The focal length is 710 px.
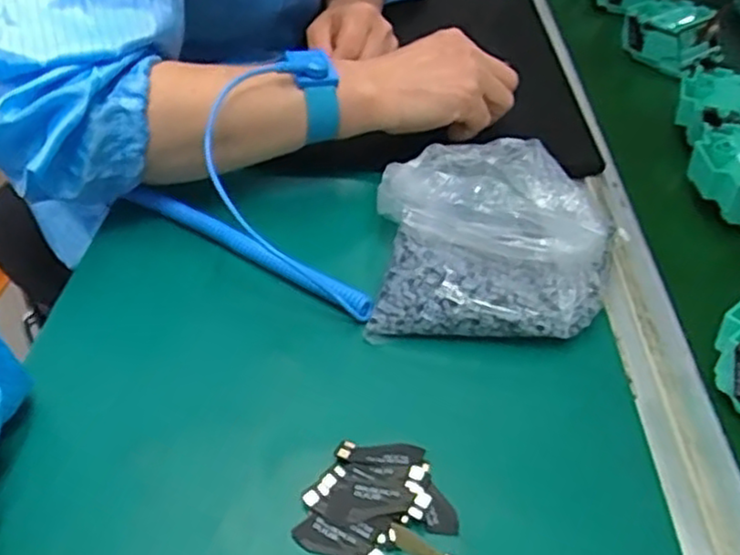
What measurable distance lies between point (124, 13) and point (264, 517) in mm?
270

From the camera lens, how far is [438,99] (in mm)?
451

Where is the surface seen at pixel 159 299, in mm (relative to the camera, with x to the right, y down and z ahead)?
(-117, 12, 392)

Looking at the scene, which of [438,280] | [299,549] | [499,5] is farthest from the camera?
[499,5]

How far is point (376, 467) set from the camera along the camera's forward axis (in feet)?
1.005

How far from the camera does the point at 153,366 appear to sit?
0.356 m

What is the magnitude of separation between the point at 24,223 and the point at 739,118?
1.974 ft

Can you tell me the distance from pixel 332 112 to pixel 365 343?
0.505 ft

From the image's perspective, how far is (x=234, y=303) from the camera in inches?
15.33

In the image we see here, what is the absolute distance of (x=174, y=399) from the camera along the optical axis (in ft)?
1.122

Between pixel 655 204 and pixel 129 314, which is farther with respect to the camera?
pixel 655 204

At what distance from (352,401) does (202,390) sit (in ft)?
0.241

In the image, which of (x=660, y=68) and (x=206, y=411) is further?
(x=660, y=68)

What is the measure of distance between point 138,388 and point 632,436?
236 mm

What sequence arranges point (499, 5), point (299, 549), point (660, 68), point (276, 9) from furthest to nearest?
point (499, 5)
point (660, 68)
point (276, 9)
point (299, 549)

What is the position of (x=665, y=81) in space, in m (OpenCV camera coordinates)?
(0.283, -0.188, 0.679)

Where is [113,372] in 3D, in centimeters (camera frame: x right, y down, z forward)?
(-12.8, 4.7, 35.2)

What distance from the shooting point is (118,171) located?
1.294 feet

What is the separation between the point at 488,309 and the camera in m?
0.361

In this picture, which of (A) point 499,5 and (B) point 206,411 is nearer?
(B) point 206,411

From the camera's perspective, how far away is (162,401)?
13.45 inches

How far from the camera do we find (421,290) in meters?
0.367

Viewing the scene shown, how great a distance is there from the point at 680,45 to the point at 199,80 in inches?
18.63
